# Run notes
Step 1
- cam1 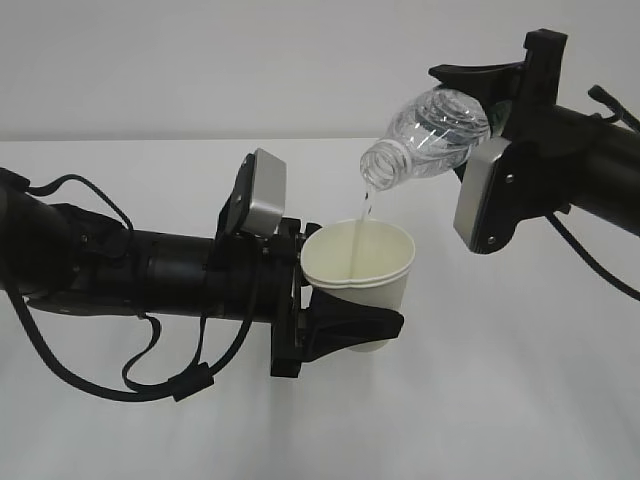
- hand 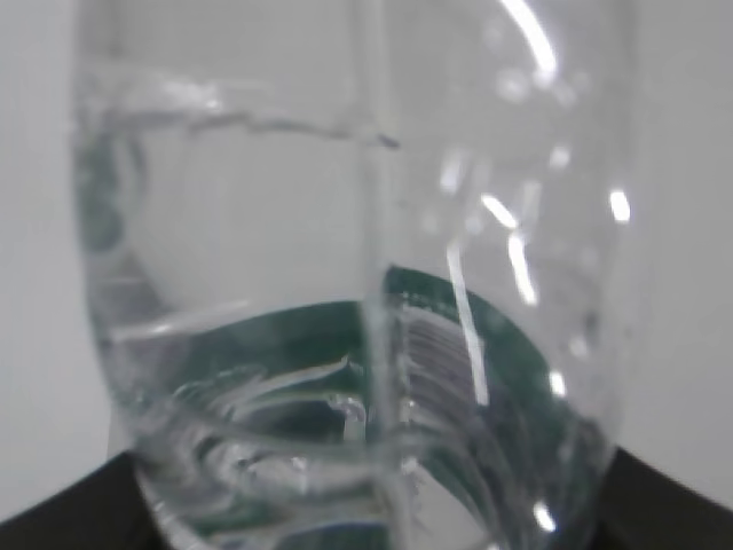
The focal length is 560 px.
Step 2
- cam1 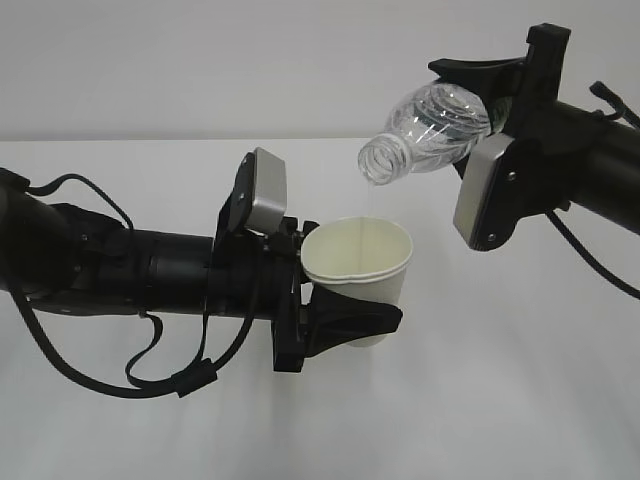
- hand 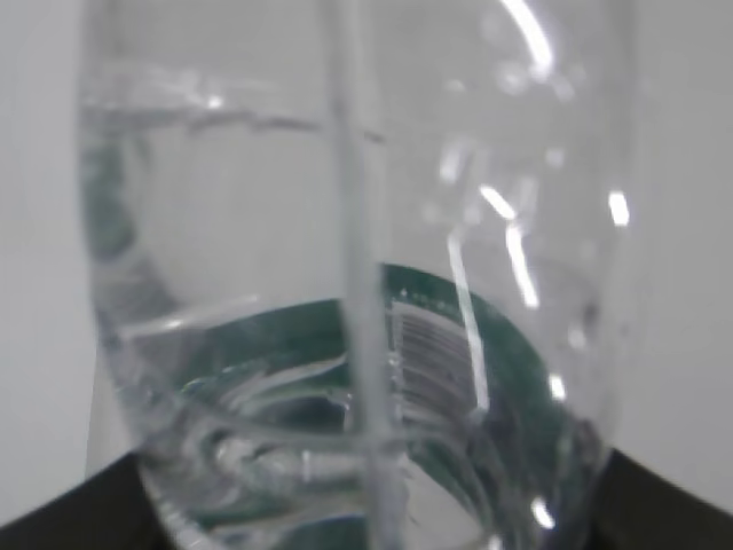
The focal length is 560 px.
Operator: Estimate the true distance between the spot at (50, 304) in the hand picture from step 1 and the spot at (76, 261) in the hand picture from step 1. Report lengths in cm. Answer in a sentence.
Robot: The estimated distance from the spot at (76, 261) in the hand picture from step 1 to the spot at (50, 304) in the hand picture from step 1 is 4.4 cm.
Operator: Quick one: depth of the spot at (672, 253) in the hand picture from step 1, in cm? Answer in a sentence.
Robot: The picture puts the spot at (672, 253) in the hand picture from step 1 at a depth of 33.8 cm.
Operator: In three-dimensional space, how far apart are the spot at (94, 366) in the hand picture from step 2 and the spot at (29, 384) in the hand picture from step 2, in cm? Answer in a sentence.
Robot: Between the spot at (94, 366) in the hand picture from step 2 and the spot at (29, 384) in the hand picture from step 2, the distance is 8.3 cm.
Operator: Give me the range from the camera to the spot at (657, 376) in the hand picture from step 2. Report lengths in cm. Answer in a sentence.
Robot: The estimated depth of the spot at (657, 376) in the hand picture from step 2 from the camera is 33.3 cm.
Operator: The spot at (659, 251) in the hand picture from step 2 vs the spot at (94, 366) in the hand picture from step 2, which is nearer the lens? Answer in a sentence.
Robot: Between the spot at (659, 251) in the hand picture from step 2 and the spot at (94, 366) in the hand picture from step 2, the lens is nearest to the spot at (659, 251) in the hand picture from step 2.
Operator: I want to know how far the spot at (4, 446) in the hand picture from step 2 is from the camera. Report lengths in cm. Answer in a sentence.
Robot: The camera is separated from the spot at (4, 446) in the hand picture from step 2 by 34.1 cm.
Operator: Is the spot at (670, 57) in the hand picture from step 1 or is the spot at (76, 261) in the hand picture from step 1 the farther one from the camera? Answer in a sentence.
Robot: Between the spot at (670, 57) in the hand picture from step 1 and the spot at (76, 261) in the hand picture from step 1, the more distant from the lens is the spot at (76, 261) in the hand picture from step 1.
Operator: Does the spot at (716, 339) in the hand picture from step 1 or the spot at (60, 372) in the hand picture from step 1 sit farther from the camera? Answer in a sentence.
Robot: Of the spot at (716, 339) in the hand picture from step 1 and the spot at (60, 372) in the hand picture from step 1, the one sitting further away is the spot at (60, 372) in the hand picture from step 1.
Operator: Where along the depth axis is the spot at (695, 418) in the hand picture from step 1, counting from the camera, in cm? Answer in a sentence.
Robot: Seen from the camera, the spot at (695, 418) in the hand picture from step 1 lies at a depth of 32.4 cm.
